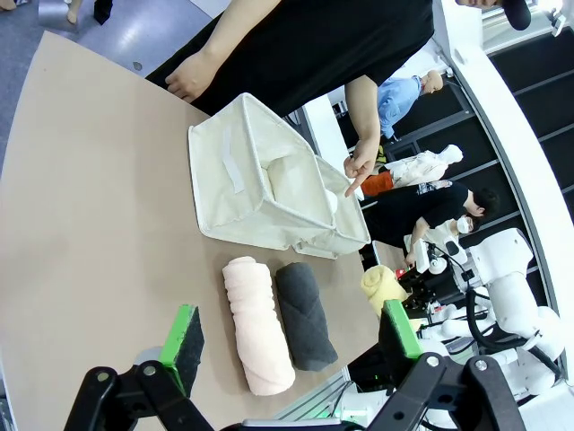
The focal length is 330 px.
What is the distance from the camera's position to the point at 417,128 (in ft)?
13.108

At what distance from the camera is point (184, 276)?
44.3cm

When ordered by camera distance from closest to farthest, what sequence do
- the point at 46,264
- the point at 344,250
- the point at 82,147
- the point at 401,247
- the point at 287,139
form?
the point at 46,264 → the point at 82,147 → the point at 287,139 → the point at 344,250 → the point at 401,247

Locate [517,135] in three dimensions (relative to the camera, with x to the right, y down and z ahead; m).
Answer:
(2.887, -1.068, 3.249)

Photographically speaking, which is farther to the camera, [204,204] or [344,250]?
[344,250]

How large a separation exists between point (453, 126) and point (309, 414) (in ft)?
13.256

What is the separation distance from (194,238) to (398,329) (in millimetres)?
415

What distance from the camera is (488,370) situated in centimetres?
8.6

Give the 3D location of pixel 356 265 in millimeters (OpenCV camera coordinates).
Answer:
(253, 160, 1144)

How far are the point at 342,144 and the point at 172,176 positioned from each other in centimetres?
139.2

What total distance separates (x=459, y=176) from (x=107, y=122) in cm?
412.9

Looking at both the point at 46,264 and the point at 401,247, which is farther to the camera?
the point at 401,247

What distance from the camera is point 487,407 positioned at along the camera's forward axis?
0.074 metres

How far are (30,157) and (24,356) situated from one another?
0.705 feet

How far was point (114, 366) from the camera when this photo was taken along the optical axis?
295 millimetres

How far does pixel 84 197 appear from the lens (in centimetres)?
33.9

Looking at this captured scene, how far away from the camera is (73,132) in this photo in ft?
1.132

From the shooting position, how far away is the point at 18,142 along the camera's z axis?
0.270 meters

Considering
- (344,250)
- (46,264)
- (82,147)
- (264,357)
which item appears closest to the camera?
(46,264)

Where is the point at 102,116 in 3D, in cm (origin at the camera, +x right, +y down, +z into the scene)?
(-26.2, -14.9, 39.8)

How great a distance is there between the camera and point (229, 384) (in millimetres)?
430

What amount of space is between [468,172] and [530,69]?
180.1cm

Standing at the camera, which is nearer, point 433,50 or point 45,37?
point 45,37
